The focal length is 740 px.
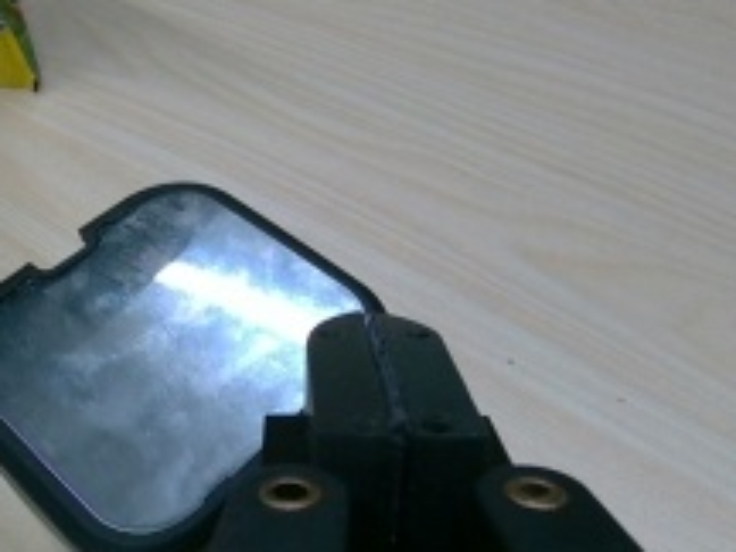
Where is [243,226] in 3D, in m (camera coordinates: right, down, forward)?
(-0.027, -0.011, 0.161)

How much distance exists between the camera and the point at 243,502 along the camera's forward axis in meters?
0.07

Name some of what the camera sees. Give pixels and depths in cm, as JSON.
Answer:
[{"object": "jar lid", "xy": [151, 359], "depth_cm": 13.7}]

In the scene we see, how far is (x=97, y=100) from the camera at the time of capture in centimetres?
33.6

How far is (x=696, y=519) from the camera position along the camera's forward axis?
0.704ft

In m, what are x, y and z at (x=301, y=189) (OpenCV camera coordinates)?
(-0.027, -0.035, 0.301)

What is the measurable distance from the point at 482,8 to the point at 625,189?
0.471ft

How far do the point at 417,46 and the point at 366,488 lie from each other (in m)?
0.32

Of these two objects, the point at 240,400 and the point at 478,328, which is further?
the point at 478,328

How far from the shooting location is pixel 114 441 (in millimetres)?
125

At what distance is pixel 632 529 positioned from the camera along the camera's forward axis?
0.21m

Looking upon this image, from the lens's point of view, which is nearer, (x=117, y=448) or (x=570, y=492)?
(x=570, y=492)

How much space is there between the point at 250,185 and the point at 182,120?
54mm

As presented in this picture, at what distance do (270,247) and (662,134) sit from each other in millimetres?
234

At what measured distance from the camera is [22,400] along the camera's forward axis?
12.9 centimetres

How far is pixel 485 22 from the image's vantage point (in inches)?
15.28

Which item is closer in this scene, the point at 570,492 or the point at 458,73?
the point at 570,492

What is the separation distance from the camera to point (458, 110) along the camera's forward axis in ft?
1.11
